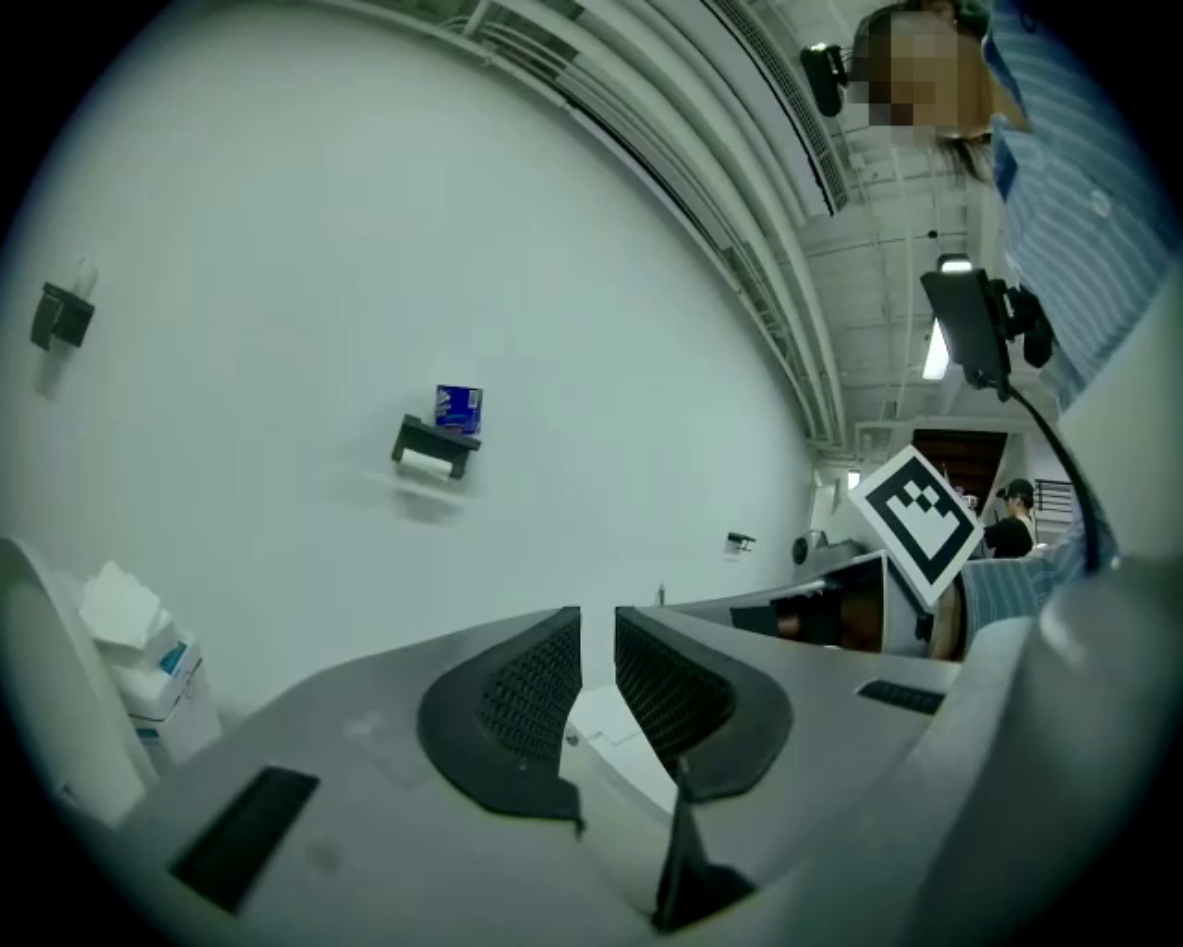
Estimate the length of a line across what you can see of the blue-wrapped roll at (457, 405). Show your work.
Physical span ≈ 9.3 cm
Edge pixels: (456, 431), (459, 386)
Span in the image = sqrt((459 - 456)^2 + (431 - 386)^2) = 45 px
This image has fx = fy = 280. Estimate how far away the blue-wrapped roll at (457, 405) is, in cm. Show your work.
Distance from the camera = focal length * physical span / span in the image = 280 * 9.3 / 45 = 57.9 cm
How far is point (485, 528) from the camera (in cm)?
69.4
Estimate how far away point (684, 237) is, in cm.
123.3
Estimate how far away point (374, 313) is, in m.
0.480
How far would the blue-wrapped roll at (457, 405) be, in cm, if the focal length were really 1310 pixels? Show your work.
Distance from the camera = focal length * physical span / span in the image = 1310 * 9.3 / 45 = 270.7 cm
